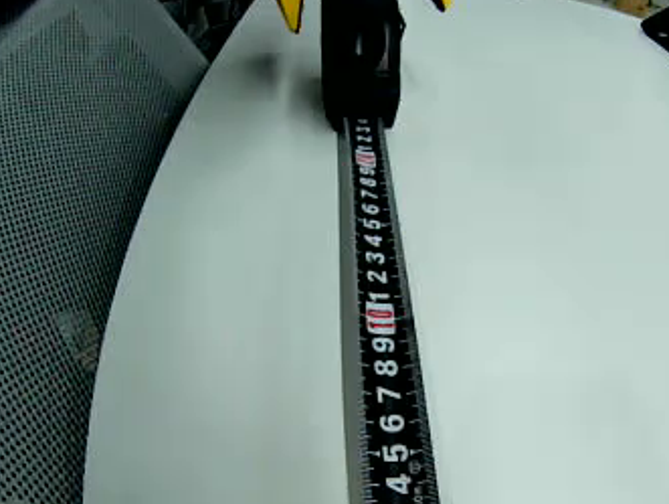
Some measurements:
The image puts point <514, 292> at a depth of one hundred sixty-three millimetres.
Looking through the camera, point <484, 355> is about one hundred forty-seven millimetres away.
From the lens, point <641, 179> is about two hundred five millimetres away.
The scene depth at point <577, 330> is one hundred forty-nine millimetres.
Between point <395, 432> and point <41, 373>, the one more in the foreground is point <395, 432>.
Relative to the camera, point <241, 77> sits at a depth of three hundred four millimetres.
